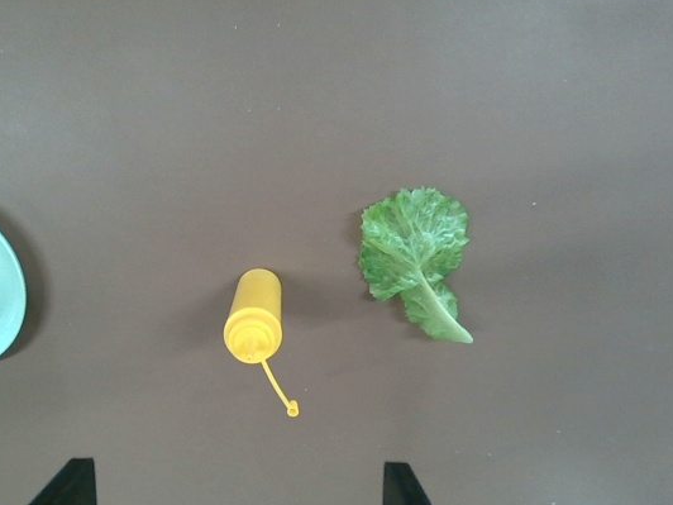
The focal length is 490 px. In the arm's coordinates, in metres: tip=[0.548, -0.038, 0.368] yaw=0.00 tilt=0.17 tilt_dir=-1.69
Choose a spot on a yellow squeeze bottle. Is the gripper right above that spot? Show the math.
Yellow squeeze bottle: at (252, 333)
Spot straight below the gripper: (269, 252)
Gap right in the picture ≈ -0.010 m
Gap up in the picture ≈ -0.035 m
Picture right, in the arm's axes = (cos(yaw), sin(yaw)) = (cos(0.00), sin(0.00)) = (1.000, 0.000)
Picture up, in the arm's axes = (-sin(yaw), cos(yaw)) = (0.000, 1.000)
Move = gap right × picture right + gap up × picture up = -0.010 × (1.000, 0.000) + (-0.035) × (0.000, 1.000) = (-0.010, -0.035) m
New position = tip + move = (0.548, -0.038) + (-0.010, -0.035) = (0.538, -0.073) m
Distance to move = √((-0.010)² + (-0.035)²) = 0.036 m
Lined up (within 0.02 m)? 0.036 ≥ 0.02, so no
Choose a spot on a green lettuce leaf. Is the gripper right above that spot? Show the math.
Green lettuce leaf: at (415, 229)
Spot straight below the gripper: (269, 252)
Gap right in the picture ≈ 0.148 m
Gap up in the picture ≈ 0.025 m
Picture right, in the arm's axes = (cos(yaw), sin(yaw)) = (cos(0.00), sin(0.00)) = (1.000, 0.000)
Picture up, in the arm's axes = (-sin(yaw), cos(yaw)) = (0.000, 1.000)
Move = gap right × picture right + gap up × picture up = 0.148 × (1.000, 0.000) + 0.025 × (0.000, 1.000) = (0.148, 0.025) m
New position = tip + move = (0.548, -0.038) + (0.148, 0.025) = (0.696, -0.013) m
Distance to move = √(0.148² + 0.025²) = 0.150 m
Lined up (within 0.02 m)? 0.150 ≥ 0.02, so no
